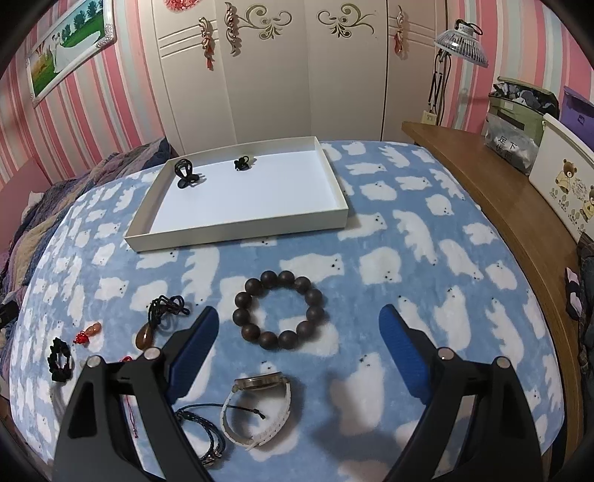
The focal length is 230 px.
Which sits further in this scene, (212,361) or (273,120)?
(273,120)

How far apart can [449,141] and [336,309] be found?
0.637 meters

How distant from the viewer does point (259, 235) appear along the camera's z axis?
30.3 centimetres

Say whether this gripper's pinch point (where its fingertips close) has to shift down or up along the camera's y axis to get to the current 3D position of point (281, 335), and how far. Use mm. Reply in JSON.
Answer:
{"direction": "down", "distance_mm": 52}

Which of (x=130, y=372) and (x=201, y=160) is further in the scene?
(x=201, y=160)

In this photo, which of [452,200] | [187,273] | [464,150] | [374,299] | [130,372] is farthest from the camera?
[464,150]

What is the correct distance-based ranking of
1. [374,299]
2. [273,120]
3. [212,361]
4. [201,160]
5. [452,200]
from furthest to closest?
[273,120] > [201,160] > [452,200] > [374,299] > [212,361]

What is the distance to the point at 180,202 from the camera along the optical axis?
0.373 metres

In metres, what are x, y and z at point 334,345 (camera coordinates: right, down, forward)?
(0.036, 0.101, 0.210)

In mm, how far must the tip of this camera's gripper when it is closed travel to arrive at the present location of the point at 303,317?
112

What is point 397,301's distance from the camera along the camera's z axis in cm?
23.5

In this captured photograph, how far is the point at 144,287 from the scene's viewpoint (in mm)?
259

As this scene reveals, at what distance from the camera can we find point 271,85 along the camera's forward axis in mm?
917

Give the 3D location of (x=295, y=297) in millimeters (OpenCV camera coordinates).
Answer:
(-2, 59, 249)

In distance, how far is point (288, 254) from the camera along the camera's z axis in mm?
289

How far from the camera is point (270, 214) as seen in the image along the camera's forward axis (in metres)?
0.338

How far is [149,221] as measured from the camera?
1.114 feet

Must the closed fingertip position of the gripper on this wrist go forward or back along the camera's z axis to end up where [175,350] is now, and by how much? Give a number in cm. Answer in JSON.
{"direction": "back", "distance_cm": 5.7}

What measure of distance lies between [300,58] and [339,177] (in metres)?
0.880

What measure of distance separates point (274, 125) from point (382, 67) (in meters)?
0.659

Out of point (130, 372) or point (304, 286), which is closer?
point (130, 372)

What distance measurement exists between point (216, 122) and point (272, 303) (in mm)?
1123

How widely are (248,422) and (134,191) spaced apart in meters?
0.509

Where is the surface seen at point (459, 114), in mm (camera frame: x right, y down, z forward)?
(917, -731, 895)

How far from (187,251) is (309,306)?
0.187m

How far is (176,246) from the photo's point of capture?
0.978ft

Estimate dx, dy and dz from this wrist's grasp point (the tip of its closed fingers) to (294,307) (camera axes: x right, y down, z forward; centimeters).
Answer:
(-0.5, 3.3, 11.1)
